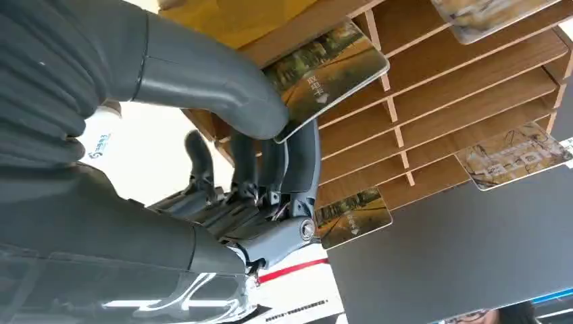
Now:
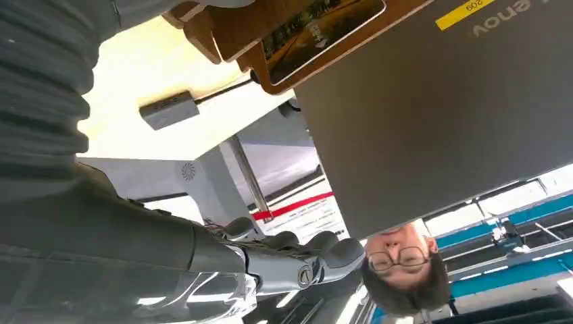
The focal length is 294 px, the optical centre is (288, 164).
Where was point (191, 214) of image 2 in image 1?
hidden
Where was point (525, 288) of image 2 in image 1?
out of view
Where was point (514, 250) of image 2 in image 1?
out of view
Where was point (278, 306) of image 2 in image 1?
out of view
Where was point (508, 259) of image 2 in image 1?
out of view
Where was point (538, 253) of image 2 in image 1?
out of view
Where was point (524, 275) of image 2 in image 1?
out of view
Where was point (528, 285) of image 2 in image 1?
out of view
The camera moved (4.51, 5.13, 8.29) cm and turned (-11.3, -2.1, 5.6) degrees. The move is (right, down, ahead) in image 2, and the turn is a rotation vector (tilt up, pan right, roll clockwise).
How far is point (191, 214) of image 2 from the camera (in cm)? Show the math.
Match in image 1: hidden, so can't triangulate
Estimated depth: about 375.5 cm
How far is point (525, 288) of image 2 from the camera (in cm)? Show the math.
Match in image 1: out of view, so can't triangulate
Estimated depth: about 294.1 cm
